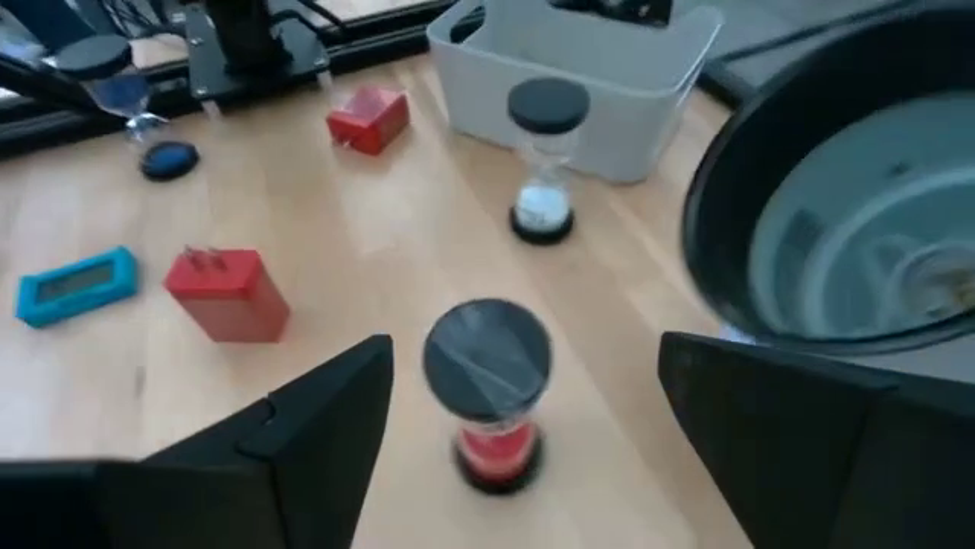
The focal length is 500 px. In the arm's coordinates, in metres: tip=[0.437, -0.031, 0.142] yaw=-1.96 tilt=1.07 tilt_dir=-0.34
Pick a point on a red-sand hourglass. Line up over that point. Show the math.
Red-sand hourglass: pixel (488, 392)
Where the gripper would land: (536, 536)
Gap right in the picture ~ -0.014 m
Gap up in the picture ~ 0.022 m
Picture right, in the arm's axes = (cos(yaw), sin(yaw)) = (cos(-1.96), sin(-1.96)) = (-0.379, -0.925)
Picture up, in the arm's axes = (-sin(yaw), cos(yaw)) = (0.925, -0.379)
Move = gap right * picture right + gap up * picture up = -0.014 * (-0.379, -0.925) + 0.022 * (0.925, -0.379) = (0.026, 0.005) m
Target = tip + move = (0.437, -0.031) + (0.026, 0.005) = (0.463, -0.026) m
Distance to move = sqrt(0.026**2 + 0.005**2) = 0.026 m
Already lined up (within 0.02 m)? 0.026 >= 0.02, so no
